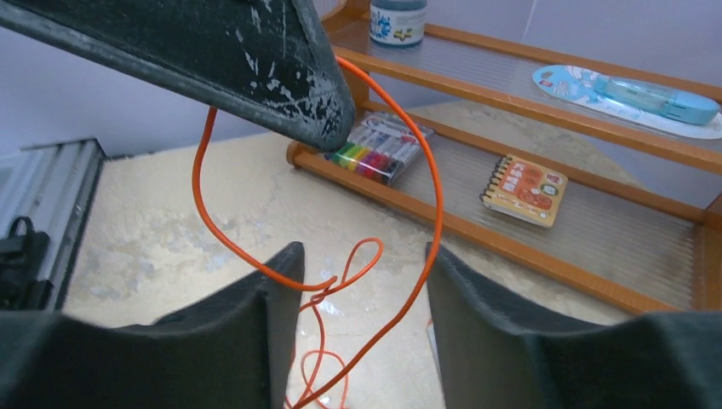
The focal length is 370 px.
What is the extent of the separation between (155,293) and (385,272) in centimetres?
23.7

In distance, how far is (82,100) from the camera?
1.697 feet

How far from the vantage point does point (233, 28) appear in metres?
0.07

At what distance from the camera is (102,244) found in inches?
16.53

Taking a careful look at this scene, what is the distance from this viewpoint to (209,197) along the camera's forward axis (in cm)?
47.7

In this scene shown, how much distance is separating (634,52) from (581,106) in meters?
0.23

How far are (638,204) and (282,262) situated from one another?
499mm

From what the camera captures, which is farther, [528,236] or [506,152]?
[506,152]

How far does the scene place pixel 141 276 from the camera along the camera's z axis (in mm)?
390

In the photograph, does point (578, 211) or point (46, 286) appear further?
point (578, 211)

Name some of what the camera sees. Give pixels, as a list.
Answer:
- thin orange cable (439, 199)

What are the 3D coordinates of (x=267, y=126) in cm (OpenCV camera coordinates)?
(-2.3, -1.9, 8.4)

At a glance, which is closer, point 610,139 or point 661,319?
point 661,319

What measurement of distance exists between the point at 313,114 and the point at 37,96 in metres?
0.61

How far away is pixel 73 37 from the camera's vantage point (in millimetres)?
66

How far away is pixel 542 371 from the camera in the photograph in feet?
0.17

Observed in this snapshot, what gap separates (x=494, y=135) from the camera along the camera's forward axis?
0.58m

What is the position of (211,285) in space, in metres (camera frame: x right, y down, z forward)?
(-0.162, 0.078, 0.382)
